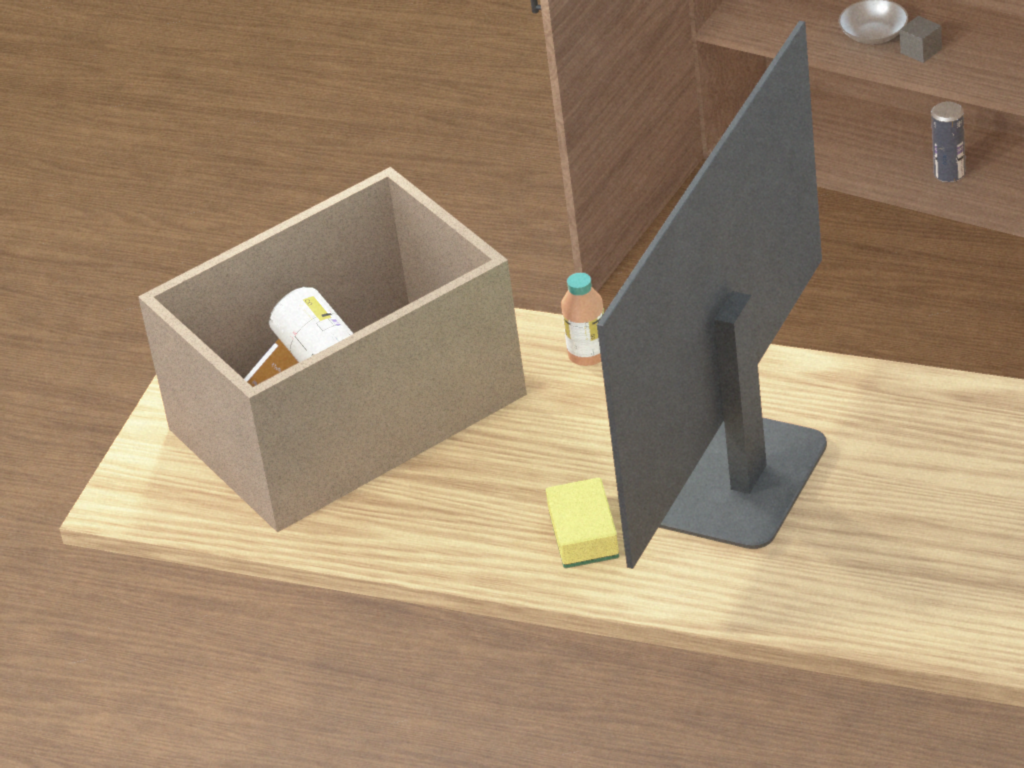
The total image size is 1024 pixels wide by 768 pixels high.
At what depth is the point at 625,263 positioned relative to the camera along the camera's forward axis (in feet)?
19.454

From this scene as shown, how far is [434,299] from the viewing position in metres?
4.380

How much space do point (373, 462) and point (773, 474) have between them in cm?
49.7

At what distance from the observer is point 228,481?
4.486m

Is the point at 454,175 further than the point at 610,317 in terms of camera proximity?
Yes

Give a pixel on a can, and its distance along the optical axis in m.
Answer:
(306, 323), 4.432 m

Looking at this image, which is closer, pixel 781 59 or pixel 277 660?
pixel 781 59

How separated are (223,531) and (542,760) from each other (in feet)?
2.796

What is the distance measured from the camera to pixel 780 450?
14.487ft

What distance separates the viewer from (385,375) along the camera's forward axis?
4395 millimetres

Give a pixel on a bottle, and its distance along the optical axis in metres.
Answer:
[582,320], 4.545 metres

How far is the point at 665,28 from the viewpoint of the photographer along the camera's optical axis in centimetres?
585.8

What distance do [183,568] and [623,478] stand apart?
1586mm

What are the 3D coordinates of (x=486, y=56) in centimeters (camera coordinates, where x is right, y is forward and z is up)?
(-4.6, 642.1, 58.6)

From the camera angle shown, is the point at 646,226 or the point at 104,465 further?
the point at 646,226

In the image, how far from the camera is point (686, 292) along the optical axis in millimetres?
4100

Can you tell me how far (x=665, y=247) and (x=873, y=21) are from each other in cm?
199.8

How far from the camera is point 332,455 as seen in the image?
4409mm

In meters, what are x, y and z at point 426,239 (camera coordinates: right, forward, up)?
(-0.109, 4.568, 0.184)
